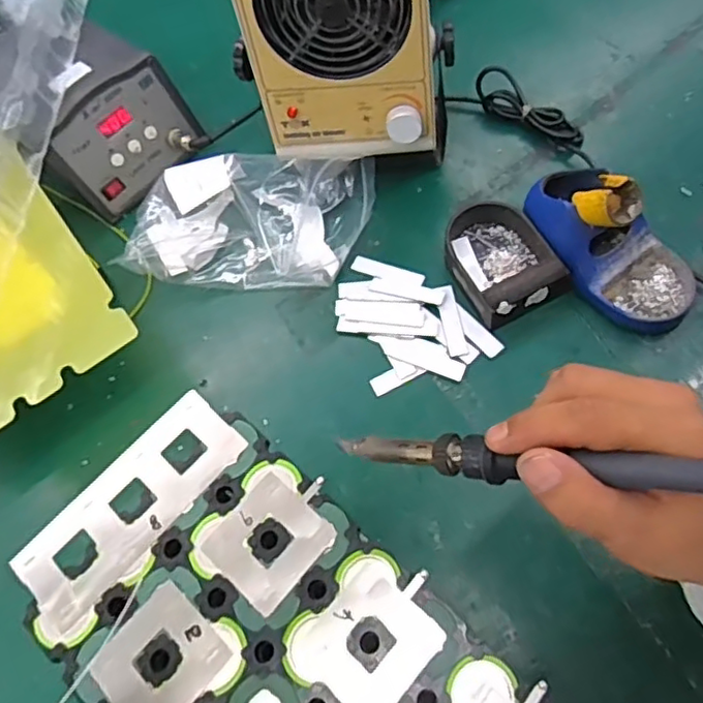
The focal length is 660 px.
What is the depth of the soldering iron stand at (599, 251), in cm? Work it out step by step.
Opposite edges: (559, 172), (668, 332)
Actual span ~ 15.4 cm
Span in pixels = sqrt((668 - 559)**2 + (332 - 172)**2) = 194 px
Distance = focal length * actual span / span in pixels = 660 * 15.4 / 194 = 52.4 cm
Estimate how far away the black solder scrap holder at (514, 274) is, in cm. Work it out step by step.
Opposite edges: (465, 208), (533, 308)
Actual span ~ 10.2 cm
Span in pixels = sqrt((533 - 465)**2 + (308 - 208)**2) = 121 px
Distance = focal length * actual span / span in pixels = 660 * 10.2 / 121 = 55.6 cm
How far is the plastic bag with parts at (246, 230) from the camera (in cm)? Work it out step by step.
Opposite edges: (137, 213), (366, 224)
Actual span ~ 20.1 cm
Span in pixels = sqrt((366 - 137)**2 + (224 - 213)**2) = 229 px
Distance = focal length * actual span / span in pixels = 660 * 20.1 / 229 = 57.9 cm
